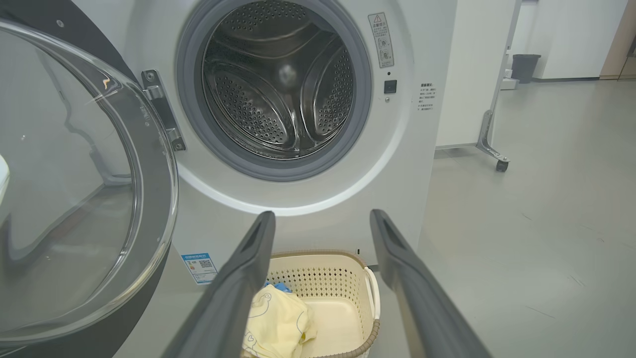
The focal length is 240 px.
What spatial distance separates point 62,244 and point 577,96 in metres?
3.334

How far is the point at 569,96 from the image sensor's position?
81.98 inches

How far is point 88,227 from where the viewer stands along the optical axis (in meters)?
0.284

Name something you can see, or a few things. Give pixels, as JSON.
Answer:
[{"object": "grey rubber ring", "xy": [216, 144]}]

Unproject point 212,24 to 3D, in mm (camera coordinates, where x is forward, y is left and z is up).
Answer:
(365, 160, 260)

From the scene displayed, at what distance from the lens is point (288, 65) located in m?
0.654

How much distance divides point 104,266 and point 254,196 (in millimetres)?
278

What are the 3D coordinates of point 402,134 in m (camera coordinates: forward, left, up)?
(0.452, -0.160, 0.108)

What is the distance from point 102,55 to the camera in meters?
0.300

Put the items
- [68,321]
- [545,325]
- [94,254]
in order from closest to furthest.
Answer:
[68,321] < [94,254] < [545,325]

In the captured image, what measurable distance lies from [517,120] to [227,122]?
1940 millimetres

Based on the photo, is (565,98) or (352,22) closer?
(352,22)

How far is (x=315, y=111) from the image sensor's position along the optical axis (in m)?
0.694

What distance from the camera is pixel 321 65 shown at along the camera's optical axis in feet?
2.197

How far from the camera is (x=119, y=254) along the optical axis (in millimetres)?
300

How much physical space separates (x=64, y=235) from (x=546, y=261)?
991 mm

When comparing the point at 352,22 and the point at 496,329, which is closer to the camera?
the point at 352,22

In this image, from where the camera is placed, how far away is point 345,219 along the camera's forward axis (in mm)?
543
